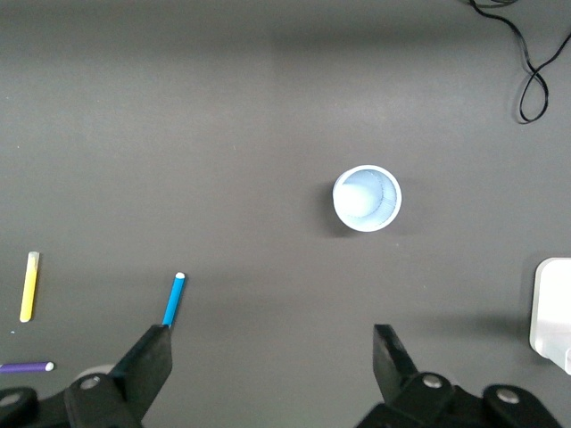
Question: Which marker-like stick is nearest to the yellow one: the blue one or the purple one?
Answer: The purple one

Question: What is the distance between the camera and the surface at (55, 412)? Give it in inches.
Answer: 4.0 in

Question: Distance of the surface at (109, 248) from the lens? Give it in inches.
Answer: 23.8 in

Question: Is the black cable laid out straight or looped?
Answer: Looped

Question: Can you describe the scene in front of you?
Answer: Your dark gripper parts reach in from the bottom edge over a plain grey surface. A round white container sits near the middle, with yellow, blue and purple marker-like sticks towards the left. A black cable is at the top right, and a white object is partly in view at the right edge.

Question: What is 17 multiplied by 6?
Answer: 17 multiplied by 6 is 102.

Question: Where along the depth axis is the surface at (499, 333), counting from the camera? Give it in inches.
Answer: 22.8 in

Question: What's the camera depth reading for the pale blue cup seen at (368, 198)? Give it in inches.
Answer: 21.7 in

